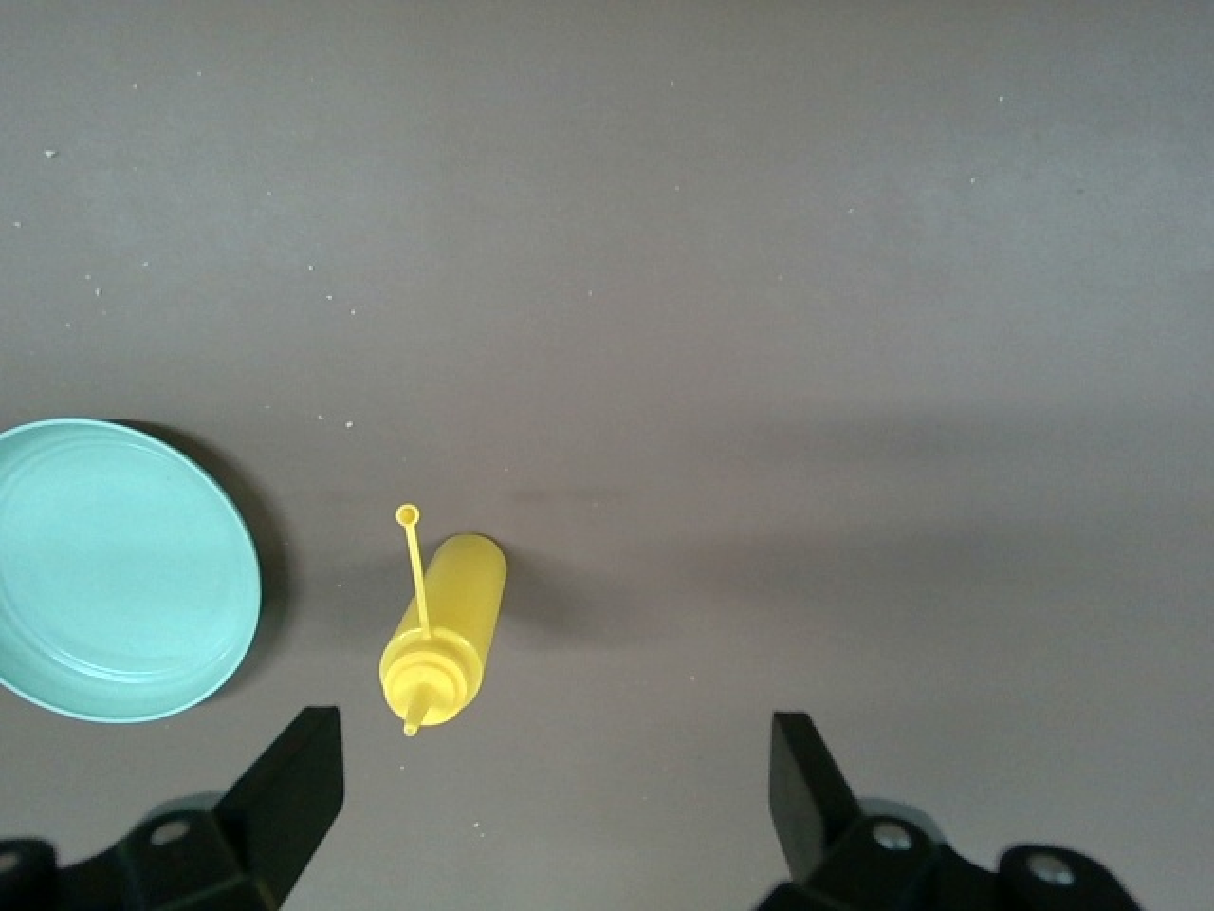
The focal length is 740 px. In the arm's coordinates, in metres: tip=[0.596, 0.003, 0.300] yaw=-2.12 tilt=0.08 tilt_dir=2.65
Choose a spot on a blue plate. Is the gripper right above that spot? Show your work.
Blue plate: at (128, 558)
Going straight down, the gripper lands at: (586, 461)
Offset right in the image ≈ -0.295 m
Offset up in the image ≈ -0.059 m
Image right, in the arm's axes = (cos(yaw), sin(yaw)) = (cos(-2.12), sin(-2.12)) = (-0.522, -0.853)
Image up, in the arm's axes = (-sin(yaw), cos(yaw)) = (0.853, -0.522)
Move = offset right · image right + offset up · image up = -0.295 · (-0.522, -0.853) + (-0.059) · (0.853, -0.522) = (0.104, 0.282) m
Target = tip + move = (0.596, 0.003) + (0.104, 0.282) = (0.700, 0.285) m
Length of the move = √(0.104² + 0.282²) = 0.301 m
Lined up (within 0.02 m)? 0.301 ≥ 0.02, so no
